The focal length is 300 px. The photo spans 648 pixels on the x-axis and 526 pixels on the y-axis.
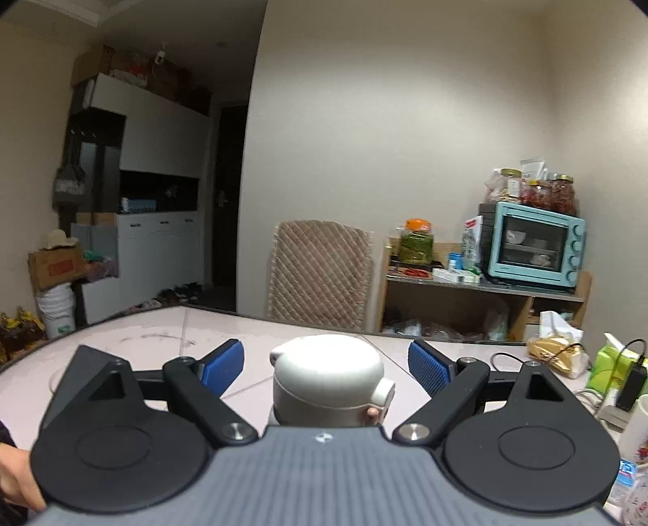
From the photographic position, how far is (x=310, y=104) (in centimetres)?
131.2

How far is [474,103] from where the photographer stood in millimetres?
1150

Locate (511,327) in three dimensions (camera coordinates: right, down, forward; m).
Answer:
(0.743, 0.215, 1.034)

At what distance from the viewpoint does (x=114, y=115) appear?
5.377 feet

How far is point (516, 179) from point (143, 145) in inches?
101.25

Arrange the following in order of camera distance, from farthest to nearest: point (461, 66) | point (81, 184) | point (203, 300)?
point (203, 300), point (81, 184), point (461, 66)

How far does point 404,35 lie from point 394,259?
45.61 inches

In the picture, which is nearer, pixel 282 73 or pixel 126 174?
pixel 282 73

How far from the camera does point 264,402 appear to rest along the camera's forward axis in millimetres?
386

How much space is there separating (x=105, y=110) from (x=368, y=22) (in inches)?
72.90

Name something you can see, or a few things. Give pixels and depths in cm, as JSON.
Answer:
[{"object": "chair", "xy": [320, 275], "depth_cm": 129.4}, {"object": "cap", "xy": [328, 378], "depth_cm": 12.0}]

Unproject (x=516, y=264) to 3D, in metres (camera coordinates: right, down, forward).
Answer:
(0.747, -0.036, 1.018)

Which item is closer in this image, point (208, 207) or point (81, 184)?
point (81, 184)

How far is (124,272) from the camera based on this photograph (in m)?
2.04

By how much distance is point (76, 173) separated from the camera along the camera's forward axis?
157.3 cm

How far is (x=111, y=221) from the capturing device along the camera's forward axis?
6.208ft

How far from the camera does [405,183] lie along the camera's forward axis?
1290 mm

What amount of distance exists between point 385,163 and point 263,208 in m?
0.63
